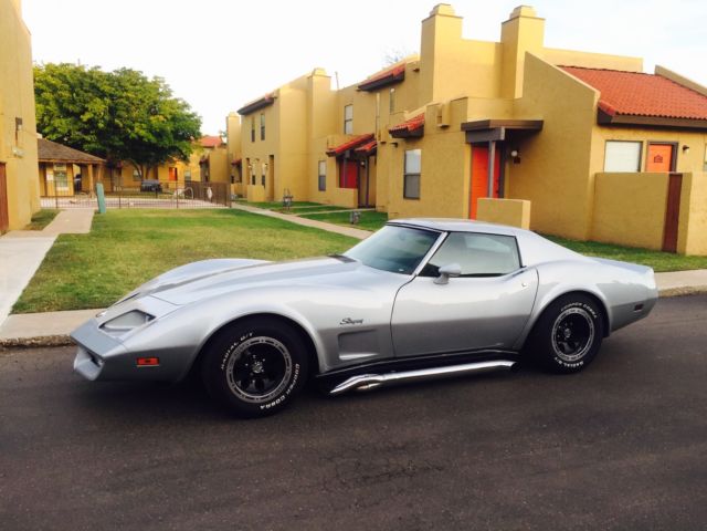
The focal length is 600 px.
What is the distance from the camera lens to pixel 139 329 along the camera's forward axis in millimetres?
4000

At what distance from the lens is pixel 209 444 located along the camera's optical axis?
12.5ft

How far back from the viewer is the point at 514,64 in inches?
886

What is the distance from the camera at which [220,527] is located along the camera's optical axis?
293cm

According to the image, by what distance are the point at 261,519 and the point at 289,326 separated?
1.48 metres

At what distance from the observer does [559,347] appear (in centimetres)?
525

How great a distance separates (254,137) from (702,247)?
1333 inches

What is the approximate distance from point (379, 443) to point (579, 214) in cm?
1313

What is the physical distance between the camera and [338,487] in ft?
10.9

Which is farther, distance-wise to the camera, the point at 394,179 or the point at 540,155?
the point at 394,179

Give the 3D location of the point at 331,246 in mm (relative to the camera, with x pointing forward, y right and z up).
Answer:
(13992, -503, 451)

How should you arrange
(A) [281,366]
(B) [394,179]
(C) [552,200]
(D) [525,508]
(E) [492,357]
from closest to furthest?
(D) [525,508], (A) [281,366], (E) [492,357], (C) [552,200], (B) [394,179]

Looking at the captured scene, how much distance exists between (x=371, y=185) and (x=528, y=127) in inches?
519

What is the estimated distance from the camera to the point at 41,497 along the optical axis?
3176 millimetres

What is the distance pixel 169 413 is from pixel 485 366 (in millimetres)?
2455

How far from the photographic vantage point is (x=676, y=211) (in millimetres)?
12961

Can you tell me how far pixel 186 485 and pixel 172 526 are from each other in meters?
0.40

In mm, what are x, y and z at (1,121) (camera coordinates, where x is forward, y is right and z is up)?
(14961, -8779, 3597)

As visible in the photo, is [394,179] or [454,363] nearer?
[454,363]

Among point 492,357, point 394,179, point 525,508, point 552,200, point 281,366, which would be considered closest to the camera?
point 525,508

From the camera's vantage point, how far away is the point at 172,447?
3.78m

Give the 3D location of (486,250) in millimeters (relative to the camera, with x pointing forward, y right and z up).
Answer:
(5160, 1146, 128)
